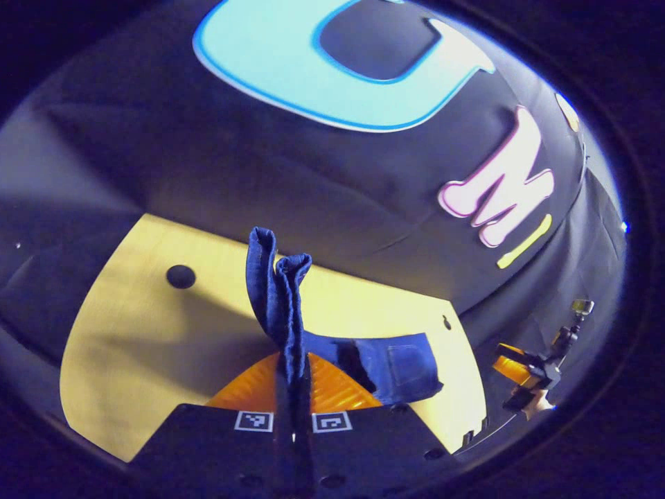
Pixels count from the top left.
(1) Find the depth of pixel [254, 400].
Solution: Roughly 75 mm.
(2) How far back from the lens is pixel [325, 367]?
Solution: Roughly 120 mm.
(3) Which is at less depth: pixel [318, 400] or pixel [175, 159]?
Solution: Pixel [318, 400].
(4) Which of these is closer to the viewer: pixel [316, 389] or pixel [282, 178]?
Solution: Pixel [316, 389].
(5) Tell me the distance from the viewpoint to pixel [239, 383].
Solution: Roughly 89 mm.
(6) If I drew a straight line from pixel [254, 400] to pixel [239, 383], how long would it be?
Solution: Roughly 19 mm.
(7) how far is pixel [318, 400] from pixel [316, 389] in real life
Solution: Roughly 11 mm.
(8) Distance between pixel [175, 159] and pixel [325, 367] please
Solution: Roughly 269 mm.
